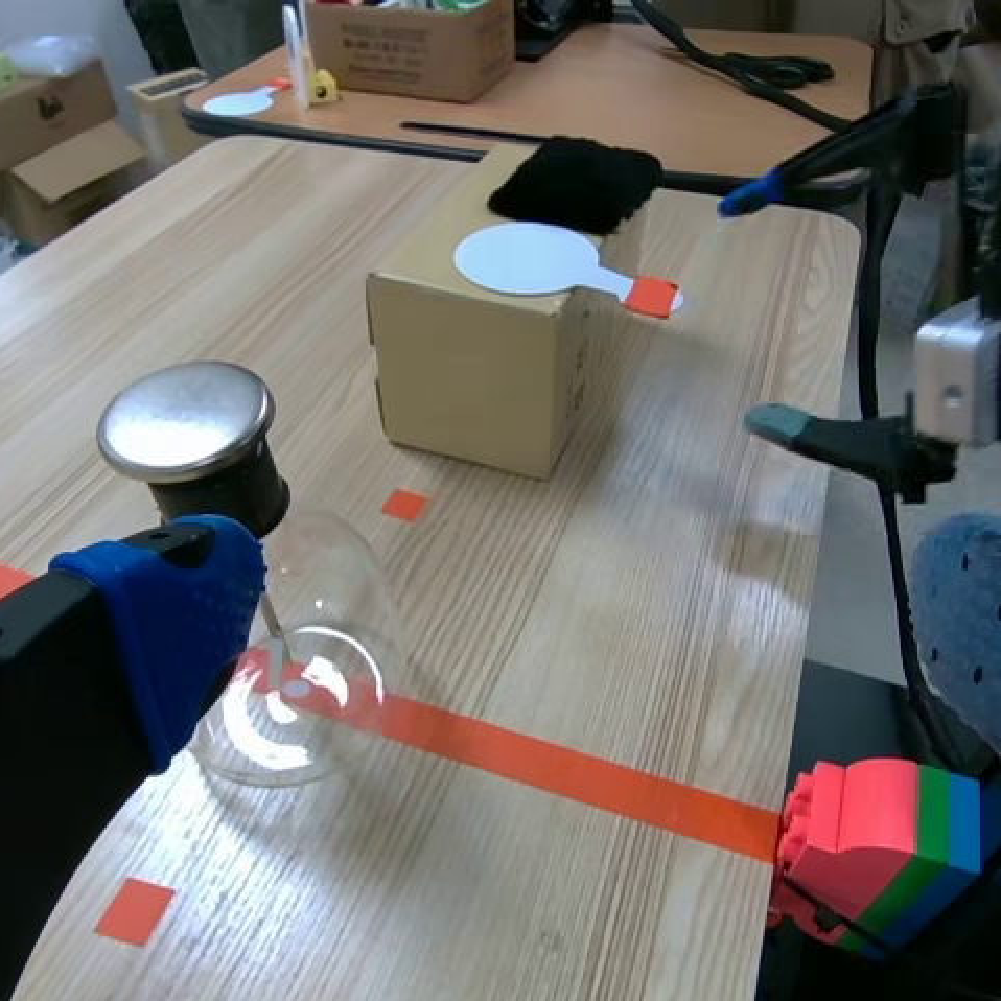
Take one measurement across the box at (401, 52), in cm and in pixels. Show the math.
Real size ≈ 21.0 cm
Edge pixels: (315, 54), (513, 50)
Size in pixels = √((513 - 315)² + (54 - 50)²) = 198 px
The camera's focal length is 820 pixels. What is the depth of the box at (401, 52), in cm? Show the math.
Distance from the camera = focal length × real size / size in pixels = 820 × 21.0 / 198 = 87.0 cm
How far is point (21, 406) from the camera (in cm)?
48.2
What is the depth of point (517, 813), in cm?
31.1
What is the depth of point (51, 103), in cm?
196.2
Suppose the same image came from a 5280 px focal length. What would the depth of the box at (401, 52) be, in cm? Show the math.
Distance from the camera = focal length × real size / size in pixels = 5280 × 21.0 / 198 = 560.0 cm
